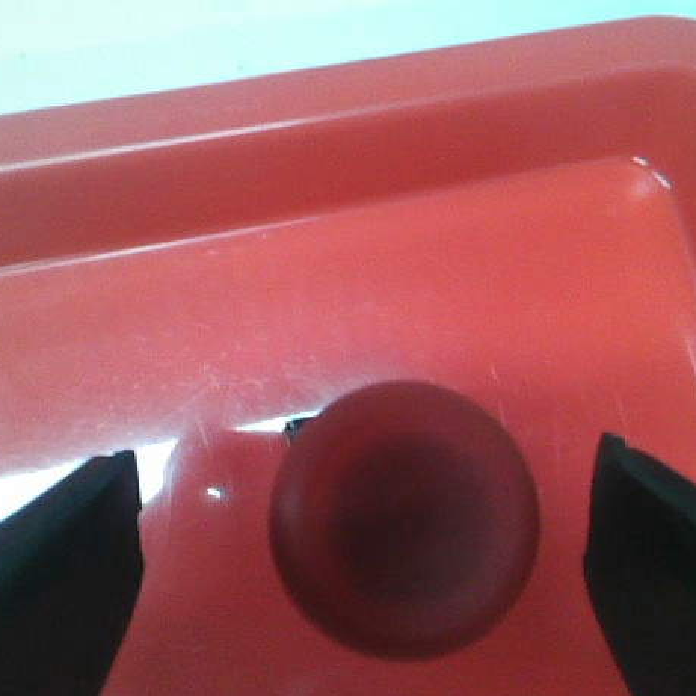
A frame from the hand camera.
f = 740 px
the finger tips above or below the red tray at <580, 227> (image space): Below.
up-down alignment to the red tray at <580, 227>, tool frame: 32 mm up.
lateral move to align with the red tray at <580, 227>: 54 mm right.
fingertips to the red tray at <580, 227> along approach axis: 82 mm.
